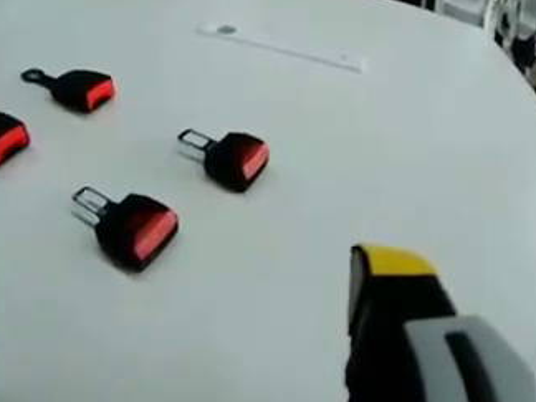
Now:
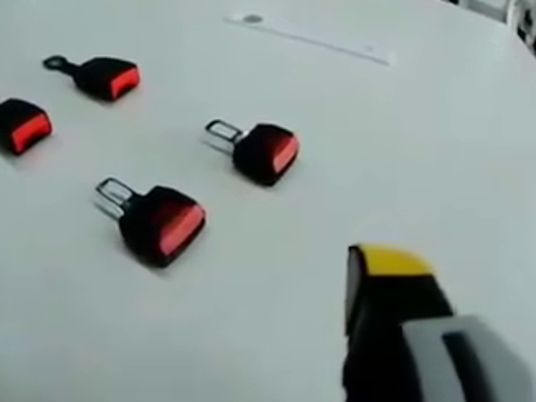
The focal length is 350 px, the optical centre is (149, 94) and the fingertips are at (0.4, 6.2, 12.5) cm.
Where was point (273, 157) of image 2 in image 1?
[244, 165]
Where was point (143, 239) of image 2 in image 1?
[118, 244]
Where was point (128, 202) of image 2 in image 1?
[103, 210]
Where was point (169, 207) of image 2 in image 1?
[142, 213]
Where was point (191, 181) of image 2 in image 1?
[164, 188]
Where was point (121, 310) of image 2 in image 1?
[100, 313]
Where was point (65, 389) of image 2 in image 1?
[50, 392]
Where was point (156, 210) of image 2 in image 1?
[130, 217]
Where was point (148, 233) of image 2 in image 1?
[123, 239]
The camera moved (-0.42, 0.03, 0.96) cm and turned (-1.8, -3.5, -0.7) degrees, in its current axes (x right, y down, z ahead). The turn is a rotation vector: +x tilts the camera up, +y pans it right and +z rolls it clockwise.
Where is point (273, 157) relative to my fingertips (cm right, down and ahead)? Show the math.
In image 1: (244, 165)
Lens distortion: small
Without the rotation = (244, 165) rotated by (1.8, 3.5, 0.7) degrees = (266, 156)
Shift in x = 266 − 273 = -7 px, too small to triangulate
Depth by eye ≈ 26.6 cm
Right of the camera ≈ 10.0 cm
Down from the camera ≈ 5.1 cm
From the fingertips = (right, down, depth) − fingertips = (10.0, 5.1, 26.6) − (0.4, 6.2, 12.5) = (9.6, -1.1, 14.1) cm
Between the fingers? no
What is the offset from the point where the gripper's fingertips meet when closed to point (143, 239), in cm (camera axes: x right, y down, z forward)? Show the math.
In image 1: (118, 244)
Lens distortion: small
Without the rotation = (118, 244) rotated by (1.8, 3.5, 0.7) degrees = (138, 230)
Shift in y = 230 − 239 = -9 px, too small to triangulate
Depth by eye ≈ 21.8 cm
Right of the camera ≈ -0.5 cm
Down from the camera ≈ 9.6 cm
From the fingertips = (right, down, depth) − fingertips = (-0.5, 9.6, 21.8) − (0.4, 6.2, 12.5) = (-0.9, 3.4, 9.3) cm
Between the fingers? no
